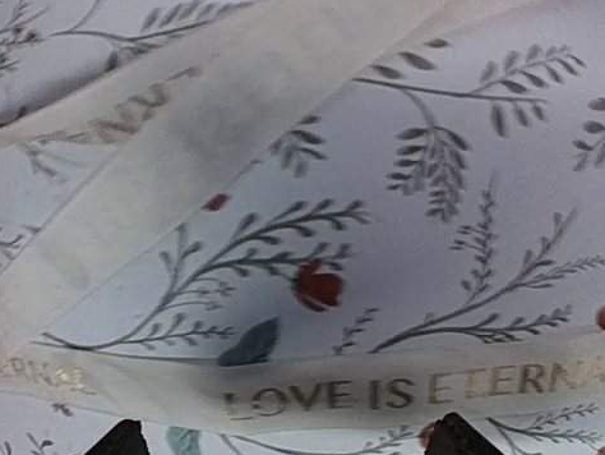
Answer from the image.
1. Point 106,394 and point 387,150: which of them is farther from the lens?
point 106,394
2. How far does point 59,143 sit from point 387,150? Give it in metres.
0.086 m
3. Guess how far point 271,229 is from the lens. Give it in metres.
0.101 m
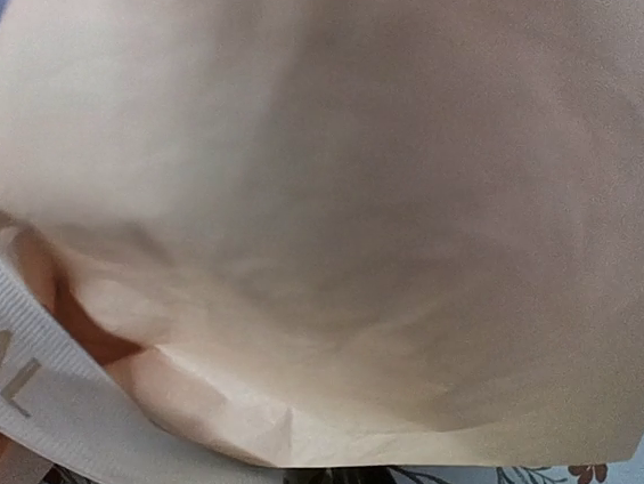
4. How far does point 214,470 sit from point 236,413? Give it in metres.
0.017 m
5. Guess how far point 214,470 is from the lens. Give it in metres.
0.069 m
